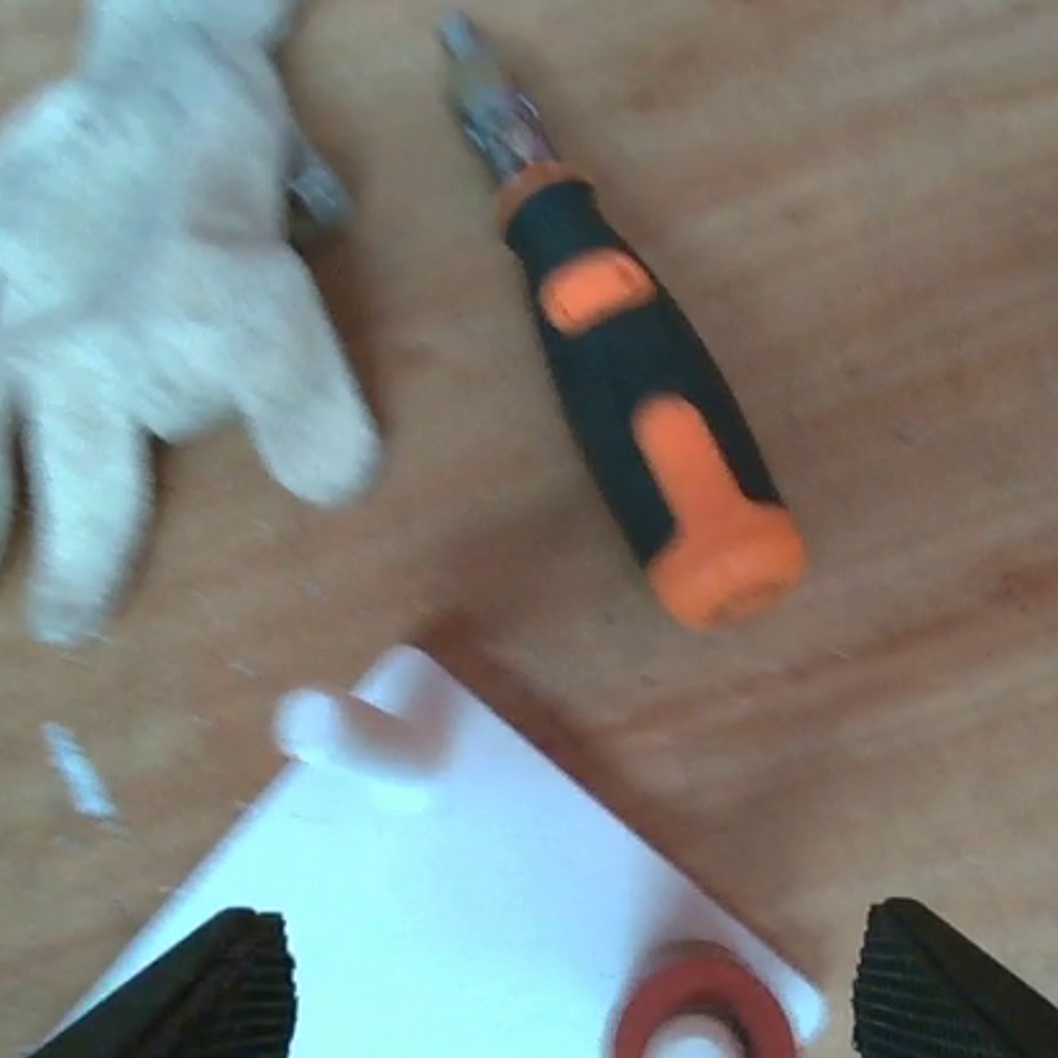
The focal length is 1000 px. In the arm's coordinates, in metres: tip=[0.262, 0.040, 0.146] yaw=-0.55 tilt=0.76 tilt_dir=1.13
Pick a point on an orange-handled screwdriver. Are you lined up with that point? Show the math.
Orange-handled screwdriver: pixel (652, 410)
Where the gripper would land, going straight down: (644, 922)
Offset right in the image ≈ 0.005 m
Offset up in the image ≈ 0.104 m
Image right, in the arm's axes = (cos(yaw), sin(yaw)) = (cos(-0.55), sin(-0.55)) = (0.853, -0.523)
Image up, in the arm's axes = (-sin(yaw), cos(yaw)) = (0.523, 0.853)
Move = offset right · image right + offset up · image up = 0.005 · (0.853, -0.523) + 0.104 · (0.523, 0.853) = (0.059, 0.086) m
Target = tip + move = (0.262, 0.040) + (0.059, 0.086) = (0.321, 0.126) m
Distance to move = √(0.059² + 0.086²) = 0.104 m
Lined up (within 0.02 m)? 0.104 ≥ 0.02, so no
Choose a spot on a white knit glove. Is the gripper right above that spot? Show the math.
White knit glove: pixel (106, 295)
Where the gripper would land, going straight down: (644, 922)
Offset right in the image ≈ -0.129 m
Offset up in the image ≈ 0.149 m
Image right, in the arm's axes = (cos(yaw), sin(yaw)) = (cos(-0.55), sin(-0.55)) = (0.853, -0.523)
Image up, in the arm's axes = (-sin(yaw), cos(yaw)) = (0.523, 0.853)
Move = offset right · image right + offset up · image up = -0.129 · (0.853, -0.523) + 0.149 · (0.523, 0.853) = (-0.032, 0.195) m
Target = tip + move = (0.262, 0.040) + (-0.032, 0.195) = (0.230, 0.235) m
Distance to move = √((-0.032)² + 0.195²) = 0.198 m
Lined up (within 0.02 m)? 0.198 ≥ 0.02, so no
